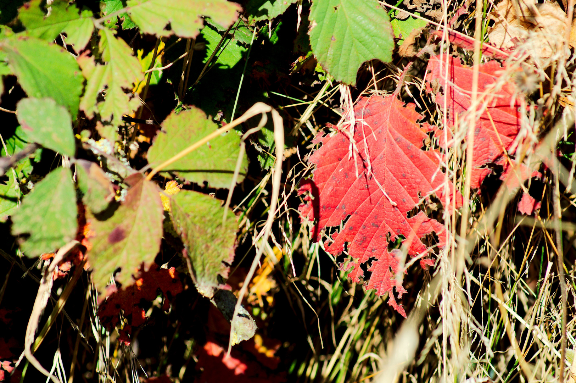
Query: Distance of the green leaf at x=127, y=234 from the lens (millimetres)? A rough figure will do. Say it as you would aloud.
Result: one hundred thirty-nine millimetres
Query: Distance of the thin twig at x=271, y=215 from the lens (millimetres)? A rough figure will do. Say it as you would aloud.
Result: one hundred fifty-eight millimetres
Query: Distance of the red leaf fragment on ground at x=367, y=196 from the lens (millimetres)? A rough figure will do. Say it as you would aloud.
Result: one hundred ninety-three millimetres
